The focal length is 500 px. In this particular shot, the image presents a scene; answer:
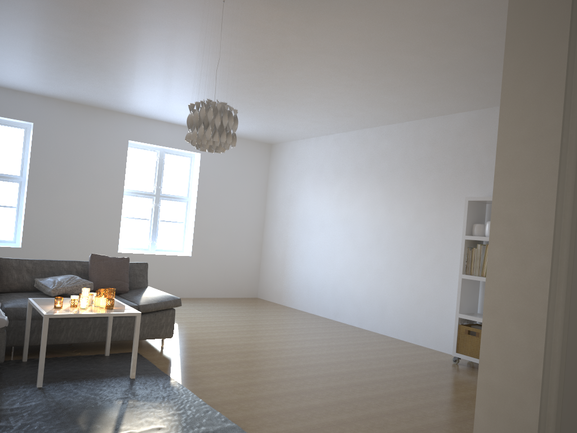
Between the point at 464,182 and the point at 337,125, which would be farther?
the point at 337,125

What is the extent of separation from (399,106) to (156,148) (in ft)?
13.4

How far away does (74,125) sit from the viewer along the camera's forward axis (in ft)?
23.4

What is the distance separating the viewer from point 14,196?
6961 mm

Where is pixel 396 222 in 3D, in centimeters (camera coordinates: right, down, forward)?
(140, -3, 650)

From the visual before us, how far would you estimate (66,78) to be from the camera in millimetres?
5862

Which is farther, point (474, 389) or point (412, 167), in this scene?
point (412, 167)

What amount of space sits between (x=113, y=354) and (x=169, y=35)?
9.19ft

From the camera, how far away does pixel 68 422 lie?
114 inches

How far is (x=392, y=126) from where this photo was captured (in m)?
6.70

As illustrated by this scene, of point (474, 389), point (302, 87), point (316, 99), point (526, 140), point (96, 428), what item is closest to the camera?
point (526, 140)

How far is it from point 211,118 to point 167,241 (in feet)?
17.3

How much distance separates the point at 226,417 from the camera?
3.19m

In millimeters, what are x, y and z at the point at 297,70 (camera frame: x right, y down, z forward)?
(90, -1493, 4840)

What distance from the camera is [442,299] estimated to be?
583 cm

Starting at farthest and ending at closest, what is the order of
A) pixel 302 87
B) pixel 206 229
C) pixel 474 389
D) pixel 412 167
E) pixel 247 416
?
pixel 206 229
pixel 412 167
pixel 302 87
pixel 474 389
pixel 247 416

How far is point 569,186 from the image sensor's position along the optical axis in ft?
3.38

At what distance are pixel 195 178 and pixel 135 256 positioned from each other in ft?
5.38

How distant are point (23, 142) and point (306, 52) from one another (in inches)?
184

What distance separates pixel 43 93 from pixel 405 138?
16.0ft

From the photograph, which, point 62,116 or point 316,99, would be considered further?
point 62,116

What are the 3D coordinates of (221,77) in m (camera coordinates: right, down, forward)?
(-0.71, -1.56, 5.30)

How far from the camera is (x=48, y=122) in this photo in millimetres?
6949
